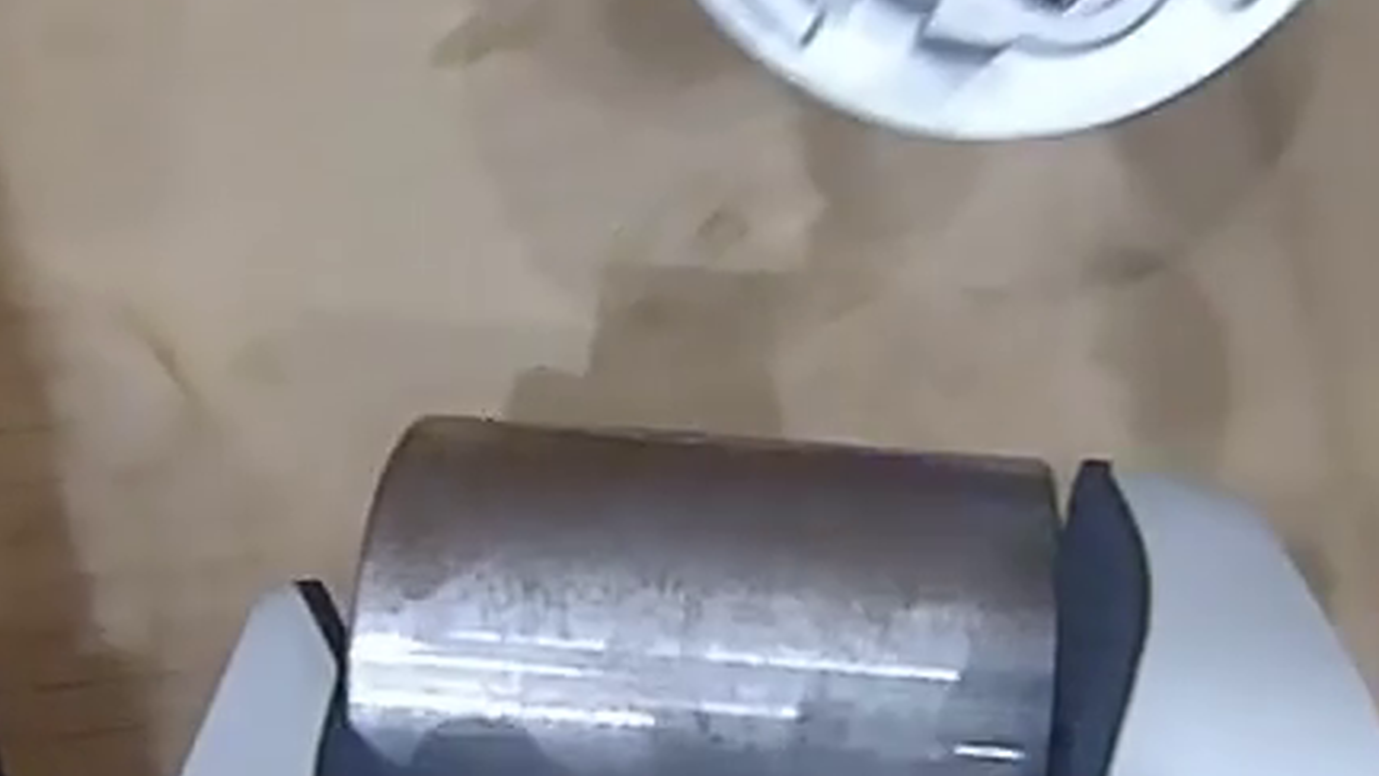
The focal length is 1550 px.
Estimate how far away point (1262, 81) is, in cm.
16.7
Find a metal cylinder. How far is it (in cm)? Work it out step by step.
Position in the image: (630, 659)
Edge pixels: (348, 637), (1051, 696)
Span in the image = √((1051 − 348)² + (696 − 637)²) = 705 px
True span ≈ 4.9 cm
Depth = focal length × true span / span in the image = 1550 × 4.9 / 705 = 10.8 cm
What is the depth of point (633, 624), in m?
0.11
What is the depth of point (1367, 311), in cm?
17.3
